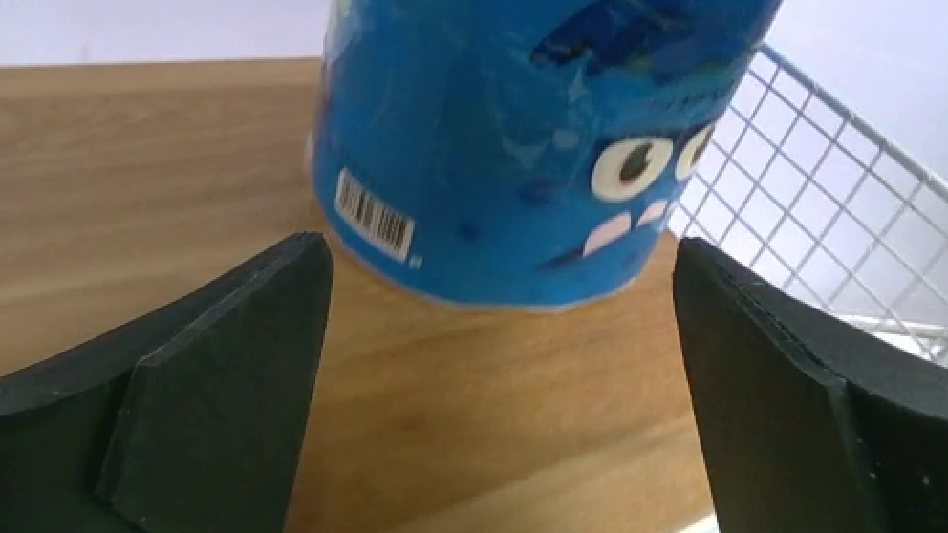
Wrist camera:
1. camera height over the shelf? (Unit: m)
0.142
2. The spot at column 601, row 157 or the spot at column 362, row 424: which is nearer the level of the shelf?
spot at column 362, row 424
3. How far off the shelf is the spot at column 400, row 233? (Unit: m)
0.018
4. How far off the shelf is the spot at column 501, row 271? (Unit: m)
0.016
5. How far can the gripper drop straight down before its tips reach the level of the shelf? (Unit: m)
0.042
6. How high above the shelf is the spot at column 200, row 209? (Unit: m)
0.000
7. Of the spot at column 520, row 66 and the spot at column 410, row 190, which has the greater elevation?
spot at column 520, row 66
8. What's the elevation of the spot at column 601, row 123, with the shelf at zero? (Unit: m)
0.064
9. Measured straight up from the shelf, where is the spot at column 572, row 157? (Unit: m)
0.054
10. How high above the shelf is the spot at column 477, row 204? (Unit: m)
0.035
